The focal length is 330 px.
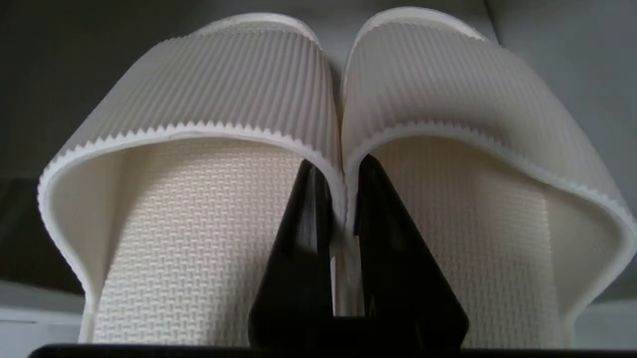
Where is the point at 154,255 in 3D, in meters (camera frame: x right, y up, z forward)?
(-0.063, -0.030, 0.125)

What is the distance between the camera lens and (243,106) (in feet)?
0.338

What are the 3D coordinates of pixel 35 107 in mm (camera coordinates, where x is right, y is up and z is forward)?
(-193, 48, 220)

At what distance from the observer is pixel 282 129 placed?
0.100 meters

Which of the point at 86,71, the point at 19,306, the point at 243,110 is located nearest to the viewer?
the point at 243,110

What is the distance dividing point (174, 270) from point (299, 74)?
0.288ft

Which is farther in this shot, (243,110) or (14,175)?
(14,175)

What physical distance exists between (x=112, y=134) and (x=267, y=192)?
0.178 ft

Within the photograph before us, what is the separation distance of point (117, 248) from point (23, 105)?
0.171 metres

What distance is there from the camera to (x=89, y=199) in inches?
4.81

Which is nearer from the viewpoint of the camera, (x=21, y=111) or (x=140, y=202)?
(x=140, y=202)

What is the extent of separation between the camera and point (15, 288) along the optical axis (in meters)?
0.164

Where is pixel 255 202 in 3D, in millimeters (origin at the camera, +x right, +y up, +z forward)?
(-24, -10, 128)

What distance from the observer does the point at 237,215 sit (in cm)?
12.8

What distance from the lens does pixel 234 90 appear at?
107 millimetres

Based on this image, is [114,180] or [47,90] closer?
[114,180]

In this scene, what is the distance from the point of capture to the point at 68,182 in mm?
111

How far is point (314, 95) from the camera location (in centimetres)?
11.8

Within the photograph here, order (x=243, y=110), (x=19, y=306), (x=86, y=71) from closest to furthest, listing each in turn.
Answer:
(x=243, y=110), (x=19, y=306), (x=86, y=71)

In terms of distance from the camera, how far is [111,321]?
0.114 m

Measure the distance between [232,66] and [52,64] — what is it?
0.676ft

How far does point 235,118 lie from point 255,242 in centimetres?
4.8
